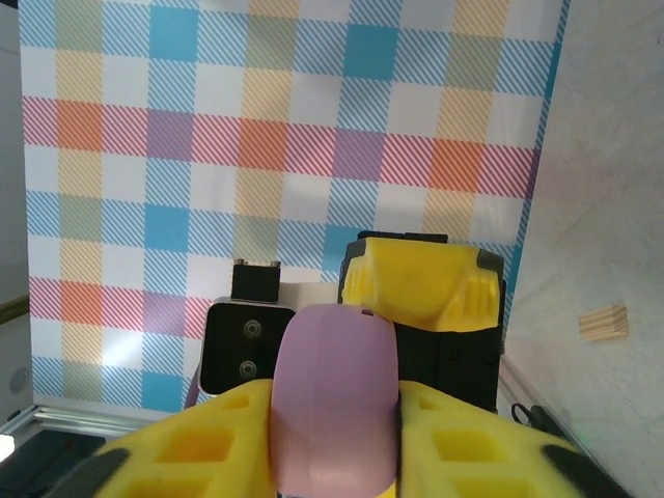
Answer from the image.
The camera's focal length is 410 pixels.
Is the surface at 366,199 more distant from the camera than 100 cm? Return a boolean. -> false
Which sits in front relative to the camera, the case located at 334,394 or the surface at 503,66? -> It looks like the case located at 334,394 is nearer.
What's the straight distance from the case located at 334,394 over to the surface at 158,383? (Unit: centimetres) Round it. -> Around 90 cm, point to point.
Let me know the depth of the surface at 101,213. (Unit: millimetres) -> Roughly 792 mm.
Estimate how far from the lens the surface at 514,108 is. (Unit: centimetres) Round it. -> About 70 cm.
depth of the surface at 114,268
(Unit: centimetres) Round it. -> I'd estimate 81 cm.
